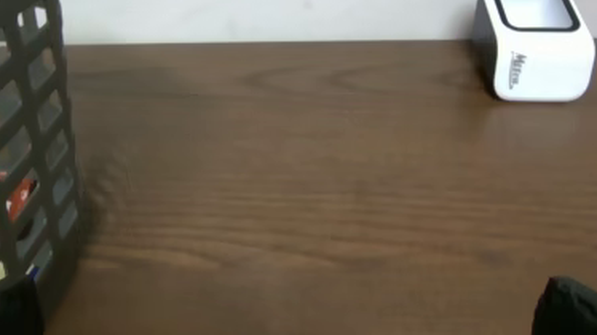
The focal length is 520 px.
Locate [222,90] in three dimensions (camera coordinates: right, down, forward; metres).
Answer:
(-0.075, -0.077, 0.506)

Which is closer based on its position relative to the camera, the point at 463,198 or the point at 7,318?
the point at 7,318

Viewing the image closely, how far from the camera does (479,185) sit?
0.389 meters

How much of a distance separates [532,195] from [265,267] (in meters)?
0.201

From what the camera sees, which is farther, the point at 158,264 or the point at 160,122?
the point at 160,122

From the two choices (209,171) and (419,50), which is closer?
(209,171)

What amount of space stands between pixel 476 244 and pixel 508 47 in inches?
8.31

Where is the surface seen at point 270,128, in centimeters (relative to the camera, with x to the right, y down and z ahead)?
(-2.5, -3.5, 44.9)

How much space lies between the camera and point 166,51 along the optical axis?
575mm

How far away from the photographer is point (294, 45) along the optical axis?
593 millimetres

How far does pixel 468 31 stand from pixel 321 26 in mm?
173

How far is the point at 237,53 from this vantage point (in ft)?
1.891

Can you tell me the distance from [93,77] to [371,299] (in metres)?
0.377

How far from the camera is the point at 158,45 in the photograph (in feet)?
1.943

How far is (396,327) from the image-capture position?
290 mm

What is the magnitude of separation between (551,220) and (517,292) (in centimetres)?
7.5

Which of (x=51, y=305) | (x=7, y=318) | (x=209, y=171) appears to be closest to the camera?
(x=7, y=318)

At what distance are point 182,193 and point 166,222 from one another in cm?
3.1

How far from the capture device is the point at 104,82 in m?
0.517

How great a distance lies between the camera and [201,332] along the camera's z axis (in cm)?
28.6

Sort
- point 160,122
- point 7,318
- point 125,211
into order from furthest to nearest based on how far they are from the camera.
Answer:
point 160,122
point 125,211
point 7,318

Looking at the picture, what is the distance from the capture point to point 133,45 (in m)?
0.592

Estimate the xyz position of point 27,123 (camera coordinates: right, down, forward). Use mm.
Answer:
(-122, -20, 228)
